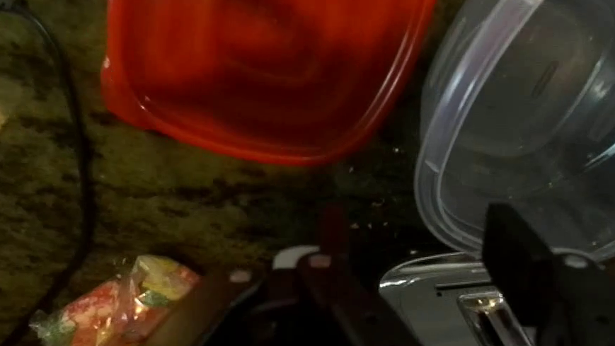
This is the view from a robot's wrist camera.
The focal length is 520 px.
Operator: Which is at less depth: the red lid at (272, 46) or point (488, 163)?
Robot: the red lid at (272, 46)
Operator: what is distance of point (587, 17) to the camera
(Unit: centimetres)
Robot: approximately 28 centimetres
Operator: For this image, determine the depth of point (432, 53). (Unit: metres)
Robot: approximately 0.30 metres
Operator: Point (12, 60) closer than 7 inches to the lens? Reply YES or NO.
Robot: NO
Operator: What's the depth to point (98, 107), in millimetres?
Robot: approximately 284 millimetres
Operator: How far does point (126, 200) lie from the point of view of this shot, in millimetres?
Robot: approximately 318 millimetres
